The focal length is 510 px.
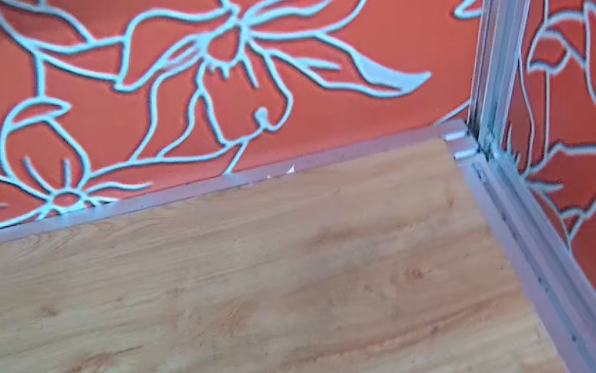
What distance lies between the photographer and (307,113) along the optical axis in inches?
22.07

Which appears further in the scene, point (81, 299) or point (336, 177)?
point (336, 177)

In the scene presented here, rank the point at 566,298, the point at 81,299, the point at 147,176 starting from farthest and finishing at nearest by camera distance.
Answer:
the point at 147,176
the point at 81,299
the point at 566,298

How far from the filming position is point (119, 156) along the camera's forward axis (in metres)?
0.558

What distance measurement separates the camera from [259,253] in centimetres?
48.9

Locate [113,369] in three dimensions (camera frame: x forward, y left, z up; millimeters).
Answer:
(435, 141, -136)

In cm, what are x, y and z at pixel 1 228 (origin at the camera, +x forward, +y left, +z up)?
(58.1, 29.3, -4.1)

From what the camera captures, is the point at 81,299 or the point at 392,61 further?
the point at 392,61

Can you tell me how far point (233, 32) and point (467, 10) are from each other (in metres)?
0.238

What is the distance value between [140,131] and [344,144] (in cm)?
21.2

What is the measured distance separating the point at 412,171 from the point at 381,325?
0.173m

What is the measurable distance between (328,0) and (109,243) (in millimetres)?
299

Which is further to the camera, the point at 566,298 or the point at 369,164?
the point at 369,164

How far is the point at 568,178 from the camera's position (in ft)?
1.509

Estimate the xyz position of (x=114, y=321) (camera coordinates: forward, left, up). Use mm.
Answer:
(465, 150, -107)

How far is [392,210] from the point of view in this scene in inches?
19.65

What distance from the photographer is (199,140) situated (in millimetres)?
560

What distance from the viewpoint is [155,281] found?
486 millimetres

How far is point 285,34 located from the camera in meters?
0.504

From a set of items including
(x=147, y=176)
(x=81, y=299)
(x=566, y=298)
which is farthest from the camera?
(x=147, y=176)

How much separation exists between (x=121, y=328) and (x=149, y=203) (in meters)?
0.142

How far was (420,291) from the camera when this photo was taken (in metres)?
0.434

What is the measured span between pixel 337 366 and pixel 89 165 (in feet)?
1.053
